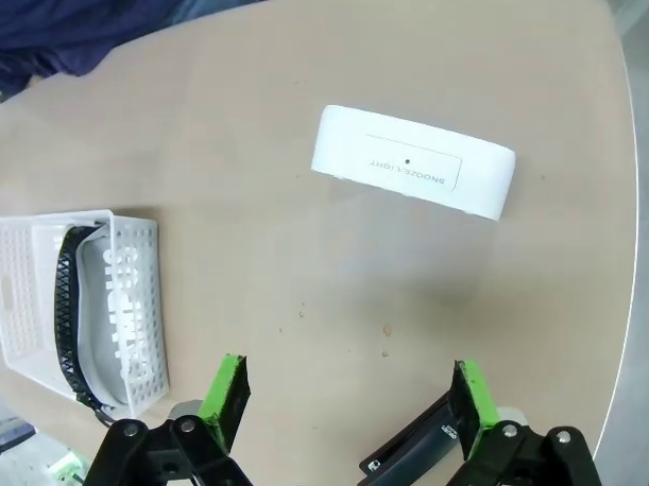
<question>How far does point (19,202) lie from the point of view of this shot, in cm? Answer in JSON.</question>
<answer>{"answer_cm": 46}</answer>
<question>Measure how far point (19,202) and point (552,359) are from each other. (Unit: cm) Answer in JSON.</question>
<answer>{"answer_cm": 72}</answer>
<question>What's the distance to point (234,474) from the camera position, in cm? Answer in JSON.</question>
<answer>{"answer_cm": 9}</answer>
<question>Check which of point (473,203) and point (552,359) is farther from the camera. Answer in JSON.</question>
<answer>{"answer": "point (552,359)"}</answer>
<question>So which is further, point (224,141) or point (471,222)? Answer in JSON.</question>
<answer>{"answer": "point (224,141)"}</answer>
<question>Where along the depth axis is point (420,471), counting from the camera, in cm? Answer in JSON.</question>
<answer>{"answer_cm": 27}</answer>
